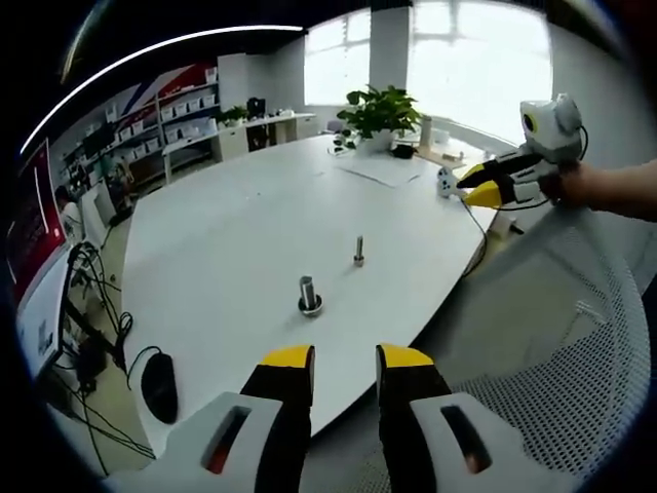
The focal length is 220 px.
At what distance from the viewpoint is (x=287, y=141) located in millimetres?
3290

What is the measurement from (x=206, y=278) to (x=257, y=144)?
12.877ft

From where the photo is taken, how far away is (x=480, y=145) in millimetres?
1995

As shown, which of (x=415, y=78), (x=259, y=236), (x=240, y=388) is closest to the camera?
(x=240, y=388)

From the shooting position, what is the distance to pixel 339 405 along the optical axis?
0.215 m

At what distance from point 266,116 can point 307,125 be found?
820mm

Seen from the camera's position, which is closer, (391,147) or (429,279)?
(429,279)

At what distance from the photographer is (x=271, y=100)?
4213mm

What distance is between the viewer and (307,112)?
12.195 feet

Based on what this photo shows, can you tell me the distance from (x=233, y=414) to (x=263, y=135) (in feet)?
14.060

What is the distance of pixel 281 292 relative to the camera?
349 mm

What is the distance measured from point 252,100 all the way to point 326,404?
4.328 metres

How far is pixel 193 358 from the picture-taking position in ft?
0.783

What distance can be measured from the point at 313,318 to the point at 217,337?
157mm

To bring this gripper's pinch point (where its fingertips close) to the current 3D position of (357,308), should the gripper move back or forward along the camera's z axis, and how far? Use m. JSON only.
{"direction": "forward", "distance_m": 0.205}

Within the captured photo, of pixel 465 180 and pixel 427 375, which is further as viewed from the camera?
pixel 465 180

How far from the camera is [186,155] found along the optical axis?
3.655 m

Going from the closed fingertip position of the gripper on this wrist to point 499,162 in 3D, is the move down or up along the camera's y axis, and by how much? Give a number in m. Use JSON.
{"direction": "up", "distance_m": 0.165}

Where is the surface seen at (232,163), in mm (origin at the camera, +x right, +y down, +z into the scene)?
(-553, -433, 930)

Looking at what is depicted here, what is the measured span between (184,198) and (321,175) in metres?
0.542

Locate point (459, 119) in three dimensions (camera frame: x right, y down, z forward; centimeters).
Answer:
(144.8, -161.8, 205.6)

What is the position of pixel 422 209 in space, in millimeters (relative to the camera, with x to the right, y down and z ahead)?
(225, -116, 577)

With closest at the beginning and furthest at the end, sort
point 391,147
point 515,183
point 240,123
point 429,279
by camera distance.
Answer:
point 515,183 → point 429,279 → point 391,147 → point 240,123

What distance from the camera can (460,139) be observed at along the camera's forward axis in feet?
7.007

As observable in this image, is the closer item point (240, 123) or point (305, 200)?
point (305, 200)

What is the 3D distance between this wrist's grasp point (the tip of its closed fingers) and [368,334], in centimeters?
18.7

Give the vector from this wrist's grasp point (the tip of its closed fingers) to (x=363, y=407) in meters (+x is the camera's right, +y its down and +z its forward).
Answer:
(0.029, 0.143, 0.092)
